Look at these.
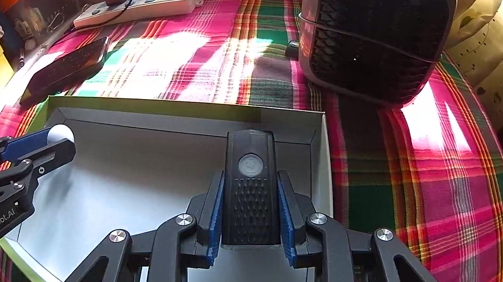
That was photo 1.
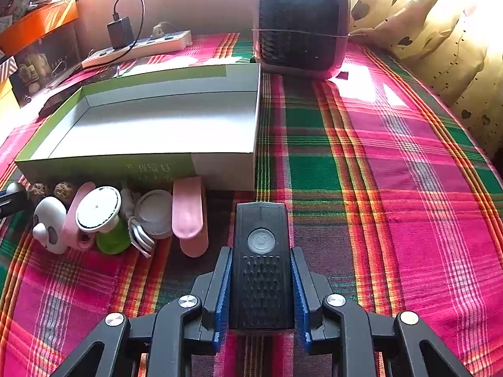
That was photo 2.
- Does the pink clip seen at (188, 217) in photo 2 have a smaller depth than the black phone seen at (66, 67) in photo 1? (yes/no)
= Yes
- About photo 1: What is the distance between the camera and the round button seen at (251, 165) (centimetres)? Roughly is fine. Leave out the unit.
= 11
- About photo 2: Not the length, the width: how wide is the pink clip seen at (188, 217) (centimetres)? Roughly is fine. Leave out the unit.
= 2
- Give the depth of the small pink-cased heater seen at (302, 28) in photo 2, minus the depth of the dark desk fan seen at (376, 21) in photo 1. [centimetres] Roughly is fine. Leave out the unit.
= 12
